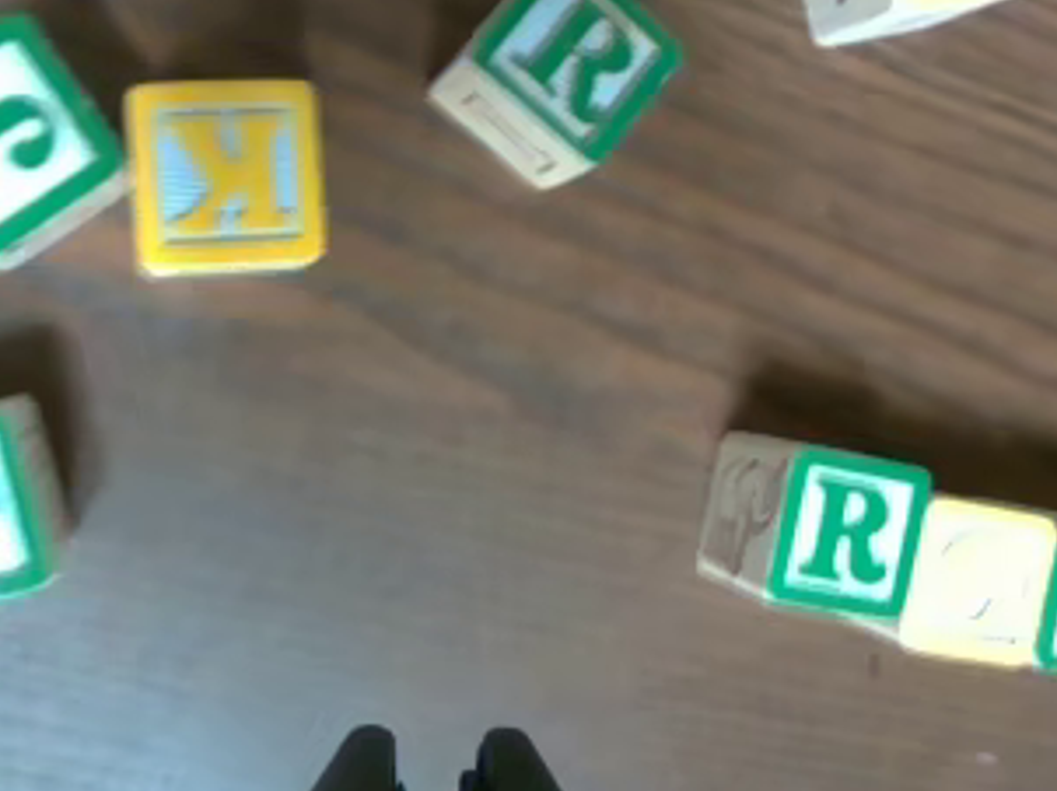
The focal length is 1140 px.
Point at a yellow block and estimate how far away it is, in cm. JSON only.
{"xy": [988, 544], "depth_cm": 22.1}
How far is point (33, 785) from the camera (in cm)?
21.7
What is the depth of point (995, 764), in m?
0.260
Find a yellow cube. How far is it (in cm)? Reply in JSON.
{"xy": [225, 138], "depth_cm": 18.7}
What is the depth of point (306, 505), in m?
0.224
